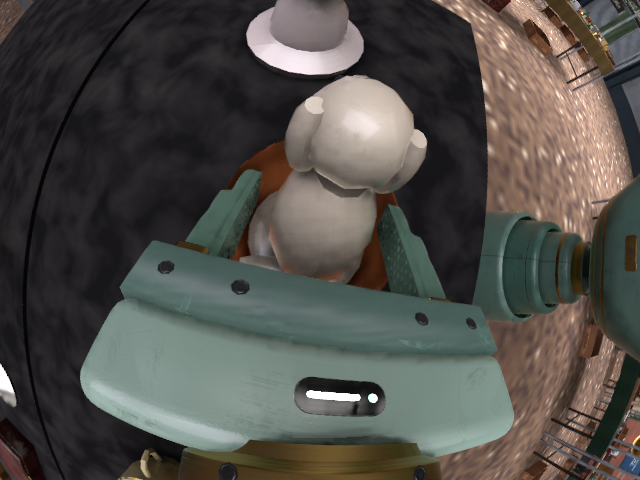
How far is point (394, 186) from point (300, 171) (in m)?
0.04

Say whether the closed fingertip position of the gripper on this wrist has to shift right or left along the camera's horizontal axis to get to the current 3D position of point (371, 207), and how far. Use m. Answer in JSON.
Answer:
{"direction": "right", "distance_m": 0.019}

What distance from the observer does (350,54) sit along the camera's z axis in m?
0.20

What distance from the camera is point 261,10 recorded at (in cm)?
20.1

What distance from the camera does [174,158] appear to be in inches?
7.10

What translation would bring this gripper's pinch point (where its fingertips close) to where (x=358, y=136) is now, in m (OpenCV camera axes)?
(0.009, -0.005, -0.085)

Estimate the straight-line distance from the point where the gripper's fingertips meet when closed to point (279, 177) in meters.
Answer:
0.05

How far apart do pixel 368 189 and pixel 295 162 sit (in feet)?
0.10

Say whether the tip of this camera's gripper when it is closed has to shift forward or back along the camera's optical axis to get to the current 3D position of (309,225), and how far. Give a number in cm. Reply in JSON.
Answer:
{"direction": "back", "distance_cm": 5.6}

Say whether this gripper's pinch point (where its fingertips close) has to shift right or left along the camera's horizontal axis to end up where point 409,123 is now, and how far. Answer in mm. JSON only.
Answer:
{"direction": "right", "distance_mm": 27}

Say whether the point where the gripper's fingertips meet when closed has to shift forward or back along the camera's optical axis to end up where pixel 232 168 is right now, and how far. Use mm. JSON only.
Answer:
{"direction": "forward", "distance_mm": 39}

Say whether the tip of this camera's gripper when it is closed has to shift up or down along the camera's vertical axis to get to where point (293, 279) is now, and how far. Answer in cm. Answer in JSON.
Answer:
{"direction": "down", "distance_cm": 3.4}

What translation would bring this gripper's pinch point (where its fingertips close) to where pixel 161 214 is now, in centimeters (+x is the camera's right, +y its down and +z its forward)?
(-13.0, 0.3, 2.6)

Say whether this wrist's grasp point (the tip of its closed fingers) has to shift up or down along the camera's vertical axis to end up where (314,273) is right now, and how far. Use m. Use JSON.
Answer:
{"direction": "down", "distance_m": 0.038}

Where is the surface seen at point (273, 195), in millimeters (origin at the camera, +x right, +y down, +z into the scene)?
(-33, -32, 176)

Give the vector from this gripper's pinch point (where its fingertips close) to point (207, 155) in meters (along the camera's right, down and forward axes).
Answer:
(-0.094, -0.046, 0.035)

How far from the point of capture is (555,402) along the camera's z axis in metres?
1.33

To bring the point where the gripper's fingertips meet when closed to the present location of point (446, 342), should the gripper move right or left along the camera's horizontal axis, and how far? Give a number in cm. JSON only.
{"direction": "right", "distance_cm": 3.4}

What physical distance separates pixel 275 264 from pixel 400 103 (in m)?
0.11

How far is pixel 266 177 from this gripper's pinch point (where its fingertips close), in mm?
51
